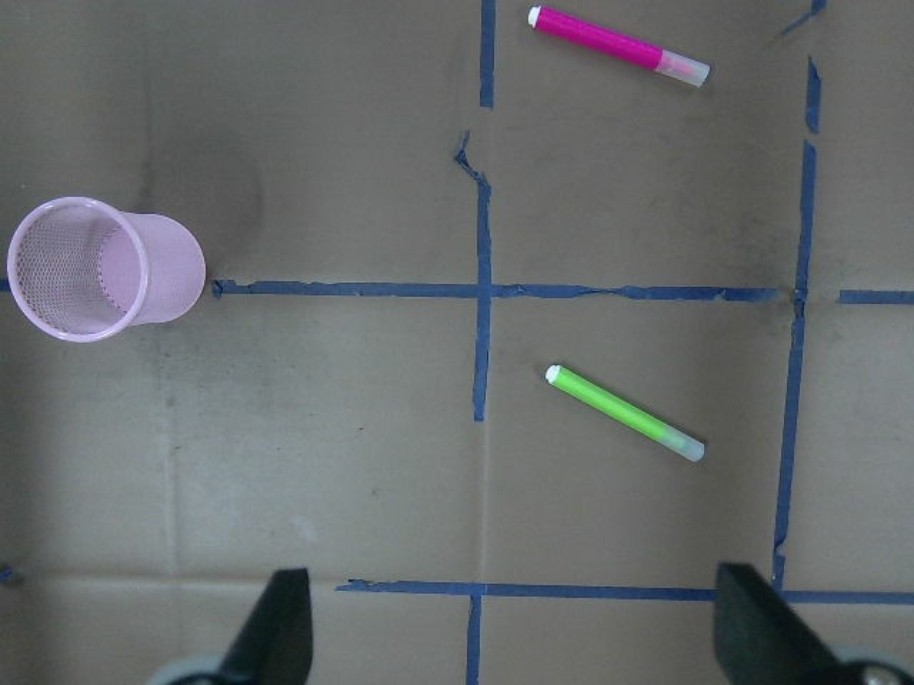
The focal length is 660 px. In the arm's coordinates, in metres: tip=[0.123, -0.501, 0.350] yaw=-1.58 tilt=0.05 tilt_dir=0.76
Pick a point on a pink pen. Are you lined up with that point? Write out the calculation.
Pink pen: pixel (547, 20)
Where the gripper would land: (492, 391)
Offset right in the image: about 0.041 m
Offset up in the image: about 0.267 m
Image right, in the arm's axes = (cos(yaw), sin(yaw)) = (cos(-1.58), sin(-1.58)) = (-0.009, -1.000)
Image up, in the arm's axes = (-sin(yaw), cos(yaw)) = (1.000, -0.009)
Move = offset right * image right + offset up * image up = 0.041 * (-0.009, -1.000) + 0.267 * (1.000, -0.009) = (0.267, -0.043) m
New position = tip + move = (0.123, -0.501) + (0.267, -0.043) = (0.390, -0.544) m
Length of the move = sqrt(0.267^2 + (-0.043)^2) = 0.270 m
Lined up (within 0.02 m)? 0.270 >= 0.02, so no
